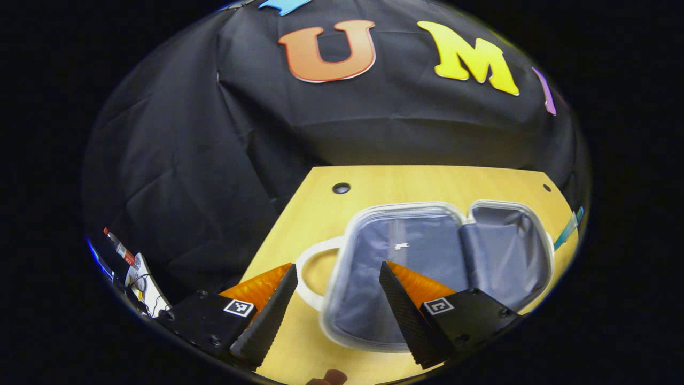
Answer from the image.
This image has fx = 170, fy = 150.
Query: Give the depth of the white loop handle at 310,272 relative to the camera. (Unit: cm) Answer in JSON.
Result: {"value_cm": 24.6}
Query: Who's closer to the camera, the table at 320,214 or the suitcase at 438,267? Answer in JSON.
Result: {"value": "suitcase"}
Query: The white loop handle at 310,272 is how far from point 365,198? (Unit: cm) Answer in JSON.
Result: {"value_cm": 23.2}
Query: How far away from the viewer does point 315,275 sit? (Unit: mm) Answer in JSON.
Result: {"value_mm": 241}
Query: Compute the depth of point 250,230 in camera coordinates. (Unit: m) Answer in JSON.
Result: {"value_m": 0.599}
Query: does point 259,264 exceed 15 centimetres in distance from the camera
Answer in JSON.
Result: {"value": true}
